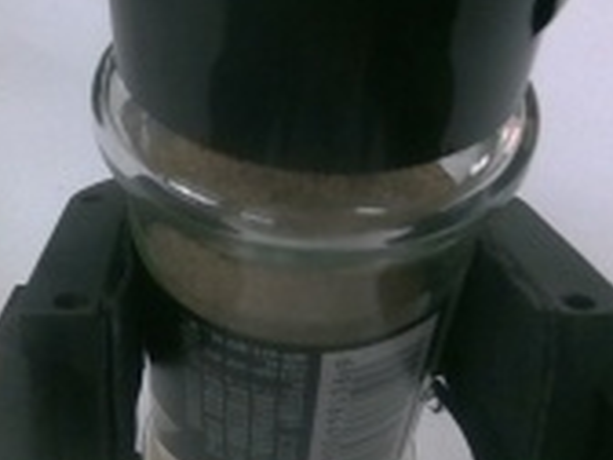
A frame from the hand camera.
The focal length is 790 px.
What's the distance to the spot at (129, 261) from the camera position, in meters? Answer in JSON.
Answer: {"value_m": 0.079}
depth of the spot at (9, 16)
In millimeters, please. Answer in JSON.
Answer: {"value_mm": 224}
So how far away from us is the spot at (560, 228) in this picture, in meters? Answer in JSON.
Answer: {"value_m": 0.174}
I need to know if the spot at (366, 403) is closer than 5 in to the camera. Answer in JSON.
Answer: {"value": true}
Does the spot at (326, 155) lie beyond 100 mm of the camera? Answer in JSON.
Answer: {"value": false}
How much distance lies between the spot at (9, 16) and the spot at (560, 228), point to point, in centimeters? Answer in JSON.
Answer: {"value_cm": 16.2}
